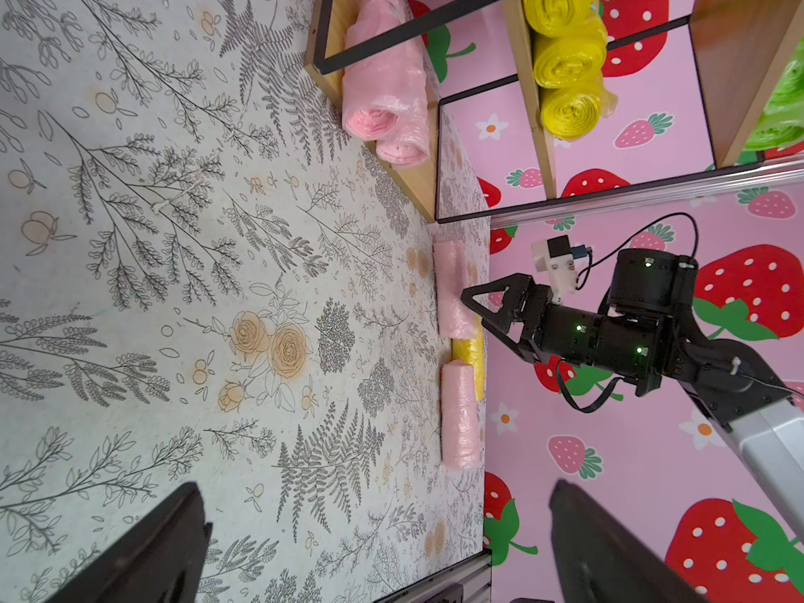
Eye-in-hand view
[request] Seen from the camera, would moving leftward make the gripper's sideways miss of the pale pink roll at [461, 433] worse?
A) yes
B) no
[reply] A
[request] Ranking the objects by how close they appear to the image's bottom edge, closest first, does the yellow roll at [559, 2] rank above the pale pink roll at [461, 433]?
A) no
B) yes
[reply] A
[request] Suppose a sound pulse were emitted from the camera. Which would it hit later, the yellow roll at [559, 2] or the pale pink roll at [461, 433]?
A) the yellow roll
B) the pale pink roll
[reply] B
